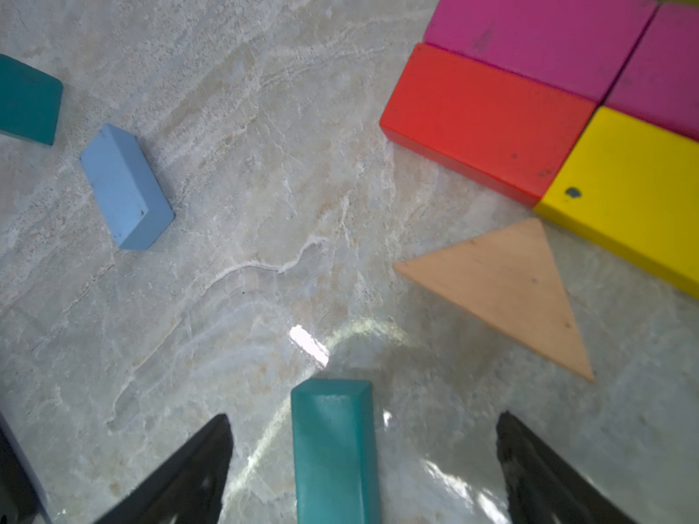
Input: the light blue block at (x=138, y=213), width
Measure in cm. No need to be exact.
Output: Maybe 3 cm.
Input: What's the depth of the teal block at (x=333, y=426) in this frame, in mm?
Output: The camera is 109 mm from the teal block at (x=333, y=426).
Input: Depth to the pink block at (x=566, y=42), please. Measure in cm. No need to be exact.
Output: The camera is 9 cm from the pink block at (x=566, y=42).
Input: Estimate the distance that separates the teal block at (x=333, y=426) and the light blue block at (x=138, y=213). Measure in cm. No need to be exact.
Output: It comes to 13 cm.
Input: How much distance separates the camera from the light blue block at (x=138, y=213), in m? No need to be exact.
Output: Close to 0.15 m.
